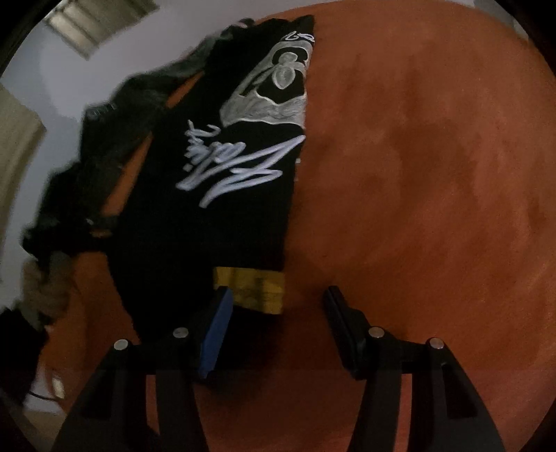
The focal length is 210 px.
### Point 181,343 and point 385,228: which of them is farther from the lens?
point 385,228

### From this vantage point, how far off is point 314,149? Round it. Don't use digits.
fifteen centimetres

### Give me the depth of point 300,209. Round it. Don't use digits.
thirteen centimetres

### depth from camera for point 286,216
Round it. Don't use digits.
thirteen centimetres

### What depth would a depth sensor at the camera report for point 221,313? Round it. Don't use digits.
nine centimetres

